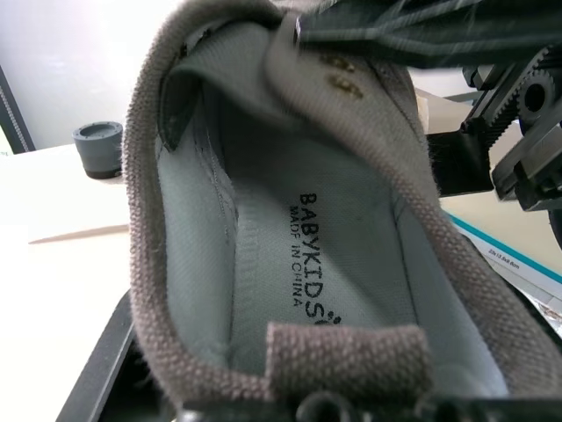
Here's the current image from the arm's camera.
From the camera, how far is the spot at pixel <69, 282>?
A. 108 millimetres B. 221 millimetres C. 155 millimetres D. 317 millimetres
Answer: D
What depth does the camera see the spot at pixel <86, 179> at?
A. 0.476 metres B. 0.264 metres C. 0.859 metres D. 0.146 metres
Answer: A
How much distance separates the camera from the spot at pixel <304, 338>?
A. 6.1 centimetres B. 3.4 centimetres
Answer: A
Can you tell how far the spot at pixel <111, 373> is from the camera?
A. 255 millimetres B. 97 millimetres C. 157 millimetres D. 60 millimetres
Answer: D
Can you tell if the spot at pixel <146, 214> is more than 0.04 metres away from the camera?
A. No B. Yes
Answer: B
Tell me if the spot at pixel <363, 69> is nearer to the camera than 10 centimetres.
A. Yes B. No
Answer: A
